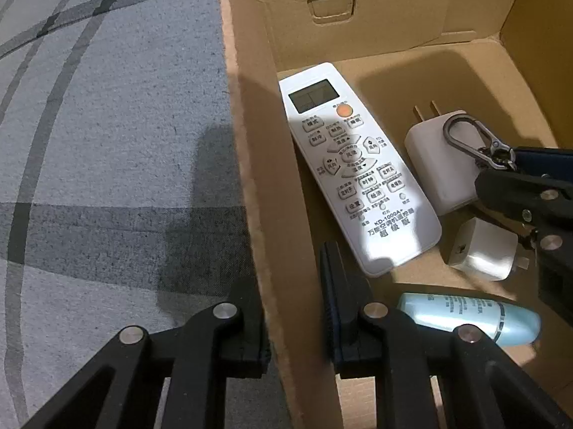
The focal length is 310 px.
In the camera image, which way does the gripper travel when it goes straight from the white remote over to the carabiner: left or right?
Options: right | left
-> right
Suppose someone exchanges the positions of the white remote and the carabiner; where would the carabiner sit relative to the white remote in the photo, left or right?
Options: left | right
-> left
